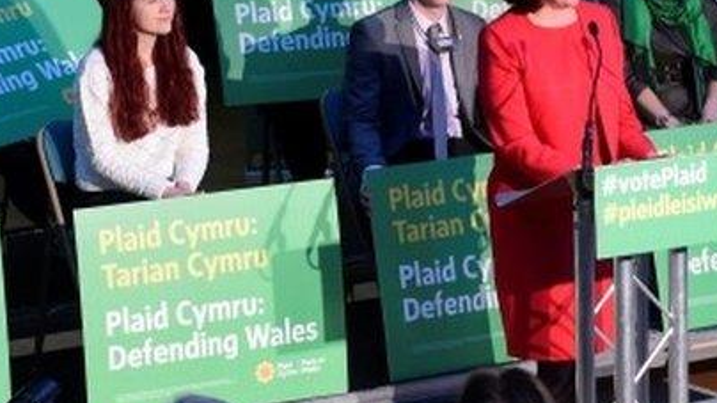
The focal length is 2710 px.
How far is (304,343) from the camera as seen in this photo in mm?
7606

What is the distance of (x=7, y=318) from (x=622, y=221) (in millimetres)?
2664

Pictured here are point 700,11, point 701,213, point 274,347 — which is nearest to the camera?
point 701,213

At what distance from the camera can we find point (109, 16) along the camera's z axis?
7.78 metres

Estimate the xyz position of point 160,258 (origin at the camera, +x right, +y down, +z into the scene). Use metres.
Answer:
(-0.53, 0.15, 7.27)

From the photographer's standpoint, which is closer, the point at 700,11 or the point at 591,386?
the point at 591,386

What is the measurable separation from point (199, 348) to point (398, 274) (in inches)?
26.0

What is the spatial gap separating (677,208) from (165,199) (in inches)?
60.8

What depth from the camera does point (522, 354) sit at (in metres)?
7.09

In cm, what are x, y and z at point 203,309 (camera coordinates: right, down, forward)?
(-42, 29, 736)

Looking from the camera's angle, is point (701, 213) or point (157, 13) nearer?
point (701, 213)

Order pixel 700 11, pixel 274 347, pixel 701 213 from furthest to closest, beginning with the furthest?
pixel 700 11 → pixel 274 347 → pixel 701 213

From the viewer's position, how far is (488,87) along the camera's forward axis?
6972 millimetres

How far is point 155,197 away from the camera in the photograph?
7.69 metres

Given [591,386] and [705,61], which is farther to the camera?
[705,61]

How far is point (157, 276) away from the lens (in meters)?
7.28

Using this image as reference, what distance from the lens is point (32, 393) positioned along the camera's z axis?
221 inches

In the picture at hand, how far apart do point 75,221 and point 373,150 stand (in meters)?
1.28

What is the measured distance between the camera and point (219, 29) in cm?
878

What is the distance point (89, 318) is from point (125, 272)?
157mm

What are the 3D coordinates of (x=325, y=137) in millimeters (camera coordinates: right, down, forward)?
(-108, -209, 8868)

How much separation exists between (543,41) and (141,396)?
1469 mm

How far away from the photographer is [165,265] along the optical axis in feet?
23.9
